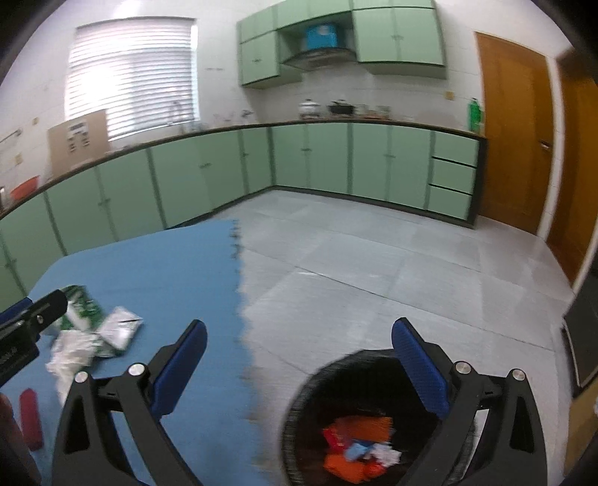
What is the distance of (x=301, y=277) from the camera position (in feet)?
3.759

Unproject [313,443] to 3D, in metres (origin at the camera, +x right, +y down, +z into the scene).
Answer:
(0.027, 0.385, 0.349)

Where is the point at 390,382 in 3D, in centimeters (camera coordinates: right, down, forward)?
(18.8, 26.5, 39.8)

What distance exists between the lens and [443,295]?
945mm

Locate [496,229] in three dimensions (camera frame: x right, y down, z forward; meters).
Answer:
(1.830, -0.232, 1.547)

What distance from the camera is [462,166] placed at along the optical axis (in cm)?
139.3

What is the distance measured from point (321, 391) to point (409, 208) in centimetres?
186.2

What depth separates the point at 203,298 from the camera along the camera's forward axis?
24.6cm

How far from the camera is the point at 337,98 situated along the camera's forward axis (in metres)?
2.188

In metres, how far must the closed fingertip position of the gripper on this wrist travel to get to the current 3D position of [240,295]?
0.133

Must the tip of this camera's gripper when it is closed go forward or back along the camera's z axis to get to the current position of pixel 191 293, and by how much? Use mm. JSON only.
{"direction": "forward", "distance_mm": 127}

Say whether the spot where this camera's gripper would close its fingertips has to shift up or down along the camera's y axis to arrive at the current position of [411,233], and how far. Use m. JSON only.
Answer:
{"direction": "up", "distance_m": 0.191}

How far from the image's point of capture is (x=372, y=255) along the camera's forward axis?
4.212 ft

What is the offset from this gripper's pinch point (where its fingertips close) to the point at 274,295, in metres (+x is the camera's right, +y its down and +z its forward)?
(-0.120, 0.151, 0.907)

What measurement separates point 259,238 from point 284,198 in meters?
0.902

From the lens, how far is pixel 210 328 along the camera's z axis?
206mm

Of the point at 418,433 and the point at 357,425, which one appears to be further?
the point at 357,425

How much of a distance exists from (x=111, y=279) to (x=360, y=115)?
2.201 m

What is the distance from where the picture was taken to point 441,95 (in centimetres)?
154.2

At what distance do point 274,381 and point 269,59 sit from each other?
9.625ft

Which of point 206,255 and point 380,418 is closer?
point 206,255

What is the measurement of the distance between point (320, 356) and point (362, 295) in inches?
14.78

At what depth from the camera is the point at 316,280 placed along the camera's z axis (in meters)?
1.113

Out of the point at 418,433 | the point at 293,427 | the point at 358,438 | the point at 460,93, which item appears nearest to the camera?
the point at 293,427

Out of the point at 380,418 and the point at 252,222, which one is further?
the point at 252,222

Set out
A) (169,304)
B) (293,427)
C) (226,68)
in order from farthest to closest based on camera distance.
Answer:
(226,68)
(293,427)
(169,304)

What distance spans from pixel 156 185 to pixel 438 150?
2244 mm
